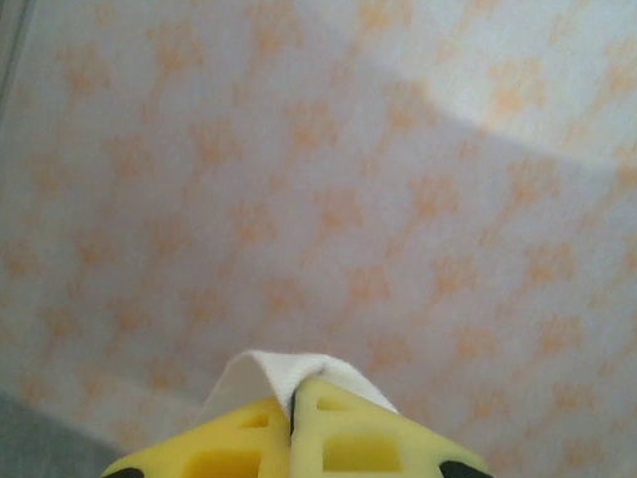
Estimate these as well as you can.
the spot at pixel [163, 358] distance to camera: 60.5 centimetres
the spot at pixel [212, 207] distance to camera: 51.0 centimetres
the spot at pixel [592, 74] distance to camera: 43.7 centimetres
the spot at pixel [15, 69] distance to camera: 44.1 centimetres
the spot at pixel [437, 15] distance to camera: 42.1 centimetres
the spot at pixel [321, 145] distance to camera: 47.6 centimetres
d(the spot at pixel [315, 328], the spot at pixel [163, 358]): 19.8 centimetres
